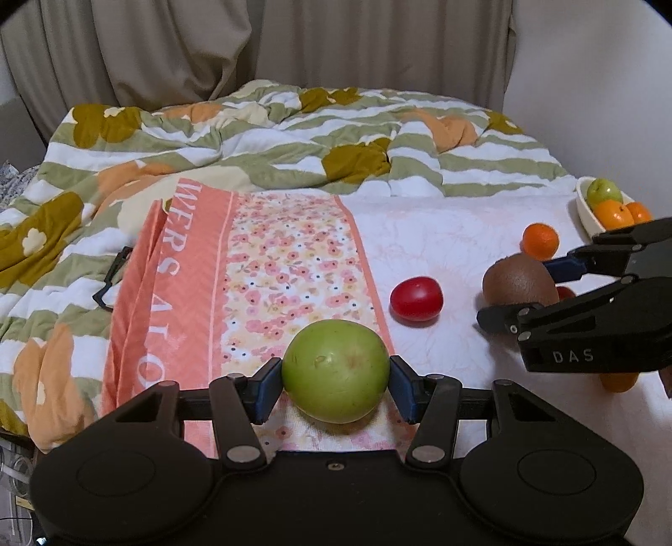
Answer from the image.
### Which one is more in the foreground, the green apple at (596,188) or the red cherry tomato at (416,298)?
the red cherry tomato

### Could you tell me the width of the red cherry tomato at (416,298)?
about 35 mm

